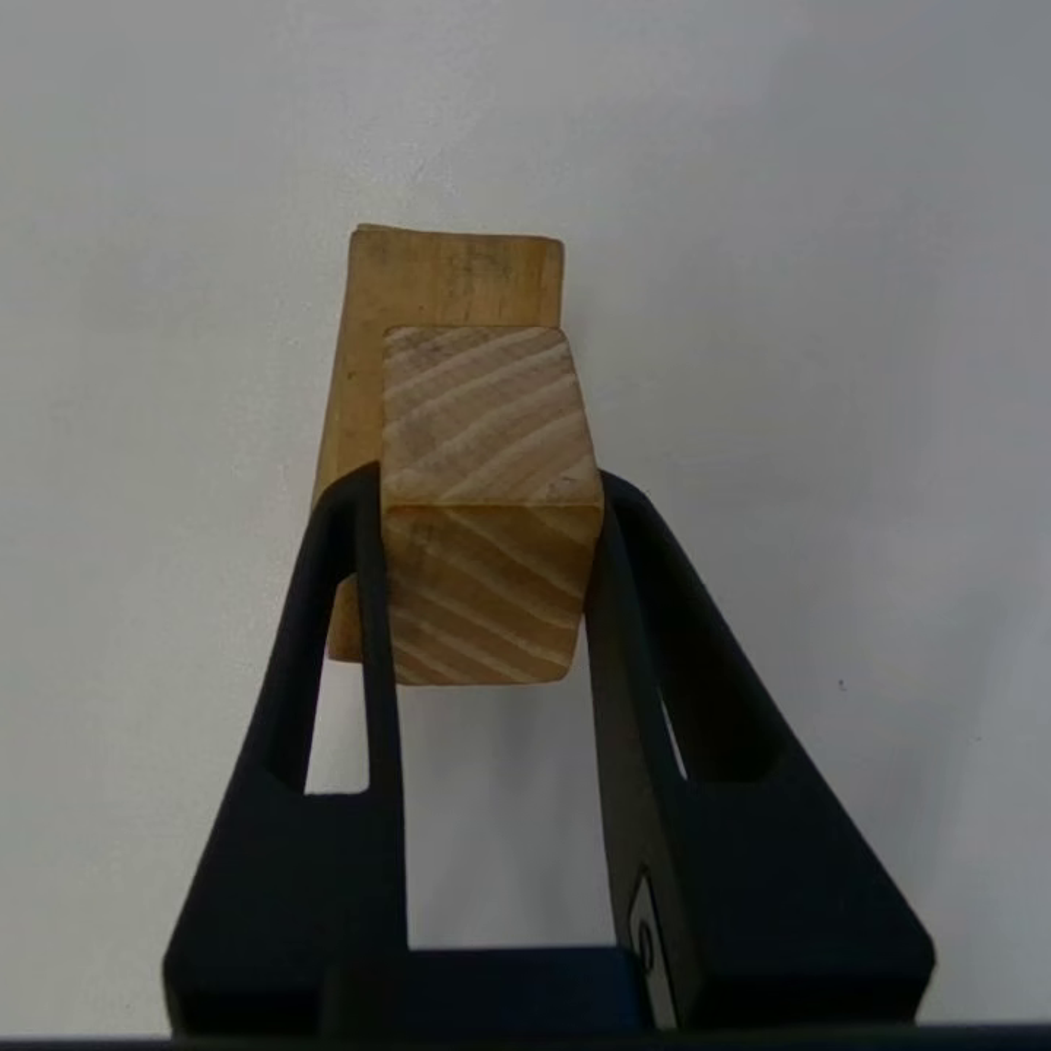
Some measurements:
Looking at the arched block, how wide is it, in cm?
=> 2.4 cm
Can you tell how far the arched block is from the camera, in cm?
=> 10.5 cm
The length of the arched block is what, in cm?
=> 4.6 cm
